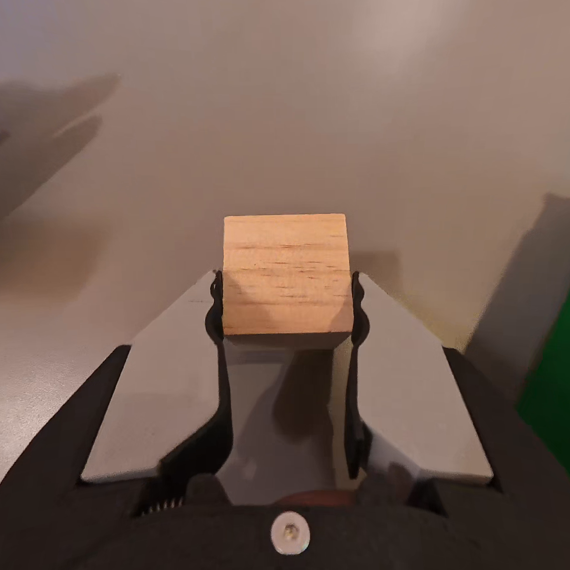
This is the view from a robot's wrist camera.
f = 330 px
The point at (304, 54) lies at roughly 9.3 inches from the camera.
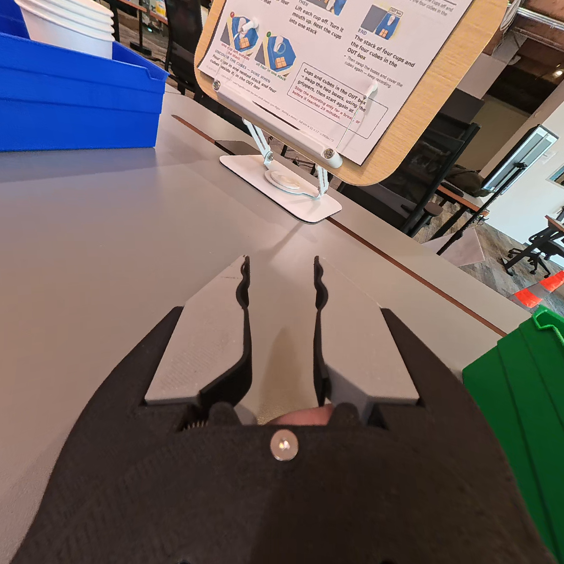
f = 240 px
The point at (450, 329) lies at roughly 13.0 inches from the camera.
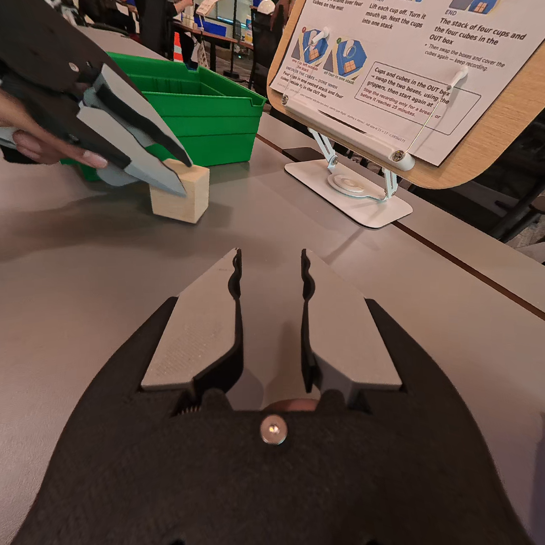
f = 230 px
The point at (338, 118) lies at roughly 11.9 inches from the camera.
